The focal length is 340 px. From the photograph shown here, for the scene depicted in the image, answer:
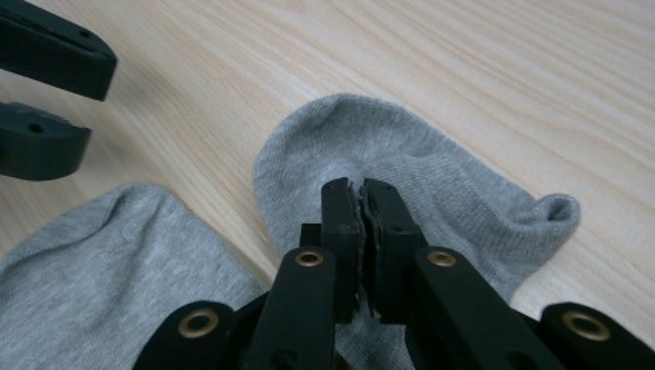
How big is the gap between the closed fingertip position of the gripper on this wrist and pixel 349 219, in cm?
3.6

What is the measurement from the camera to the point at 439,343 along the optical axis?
0.060 meters

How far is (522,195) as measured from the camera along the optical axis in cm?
11.8

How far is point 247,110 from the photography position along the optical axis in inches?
5.77

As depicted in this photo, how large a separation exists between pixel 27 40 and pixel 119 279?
0.267ft

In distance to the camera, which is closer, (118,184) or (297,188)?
(297,188)

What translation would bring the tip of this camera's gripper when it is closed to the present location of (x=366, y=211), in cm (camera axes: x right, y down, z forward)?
(0.1, -0.2, -2.6)

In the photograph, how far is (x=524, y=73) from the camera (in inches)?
5.98

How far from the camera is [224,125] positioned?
0.471ft

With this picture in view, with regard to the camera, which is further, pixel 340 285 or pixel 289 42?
pixel 289 42

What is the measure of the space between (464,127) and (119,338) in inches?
5.84

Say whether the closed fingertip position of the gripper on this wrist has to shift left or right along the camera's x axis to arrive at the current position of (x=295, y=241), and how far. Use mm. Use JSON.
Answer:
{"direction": "left", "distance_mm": 18}

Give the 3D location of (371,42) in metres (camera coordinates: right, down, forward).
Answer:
(0.022, -0.070, 0.162)

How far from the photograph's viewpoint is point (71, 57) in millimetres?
111

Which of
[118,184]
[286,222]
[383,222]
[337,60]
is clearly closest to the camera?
[383,222]

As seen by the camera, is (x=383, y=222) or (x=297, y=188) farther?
(x=297, y=188)

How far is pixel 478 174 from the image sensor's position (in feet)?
0.398

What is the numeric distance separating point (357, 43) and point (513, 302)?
0.421 ft

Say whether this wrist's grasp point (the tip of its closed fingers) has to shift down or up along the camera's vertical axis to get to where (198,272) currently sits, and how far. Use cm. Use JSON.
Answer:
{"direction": "down", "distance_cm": 2.2}

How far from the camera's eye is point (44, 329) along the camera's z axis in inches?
4.19

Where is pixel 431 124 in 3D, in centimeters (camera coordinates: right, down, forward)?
(4.5, -2.6, 14.1)

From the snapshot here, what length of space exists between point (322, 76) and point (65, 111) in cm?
11.6

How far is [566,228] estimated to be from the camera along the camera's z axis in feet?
0.347

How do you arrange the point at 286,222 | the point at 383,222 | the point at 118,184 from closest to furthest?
the point at 383,222
the point at 286,222
the point at 118,184

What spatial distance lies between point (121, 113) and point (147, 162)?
0.031 metres

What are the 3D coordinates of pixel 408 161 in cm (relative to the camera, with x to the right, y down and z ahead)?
(2.7, -0.8, 11.0)

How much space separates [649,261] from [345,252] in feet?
0.379
